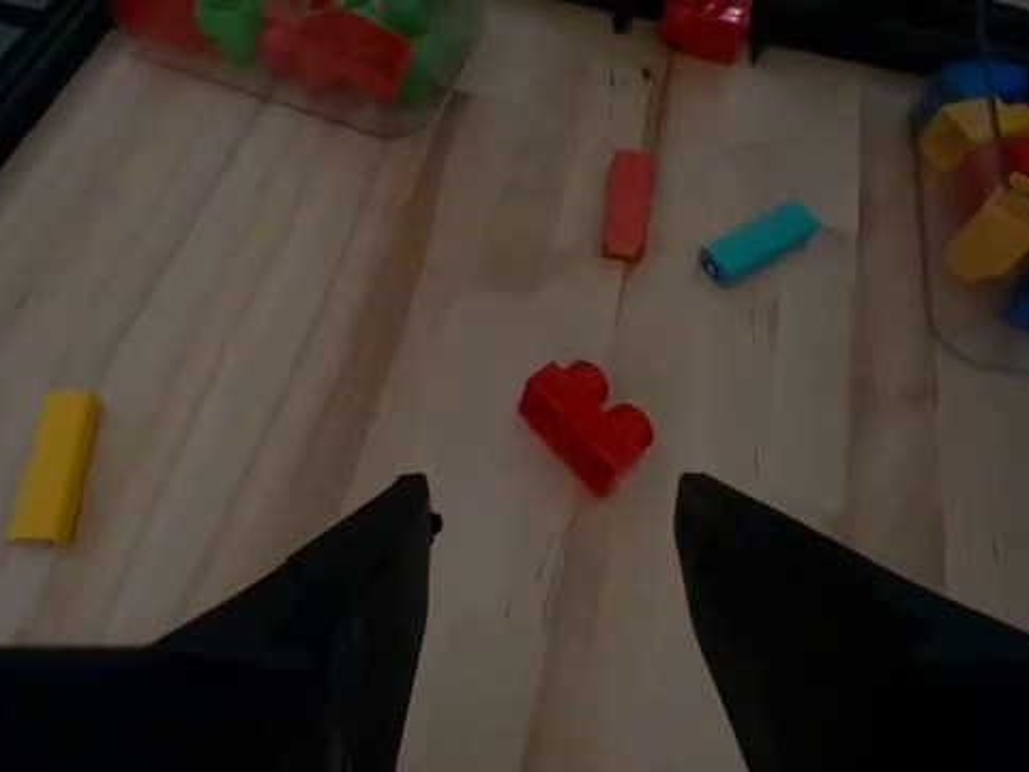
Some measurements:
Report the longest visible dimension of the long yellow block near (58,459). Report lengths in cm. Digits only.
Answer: 7.5
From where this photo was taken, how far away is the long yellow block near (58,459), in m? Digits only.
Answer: 0.328
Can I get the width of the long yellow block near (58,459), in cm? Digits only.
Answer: 2.5
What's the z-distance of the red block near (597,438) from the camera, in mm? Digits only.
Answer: 328
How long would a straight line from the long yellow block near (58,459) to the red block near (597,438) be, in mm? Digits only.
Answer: 256
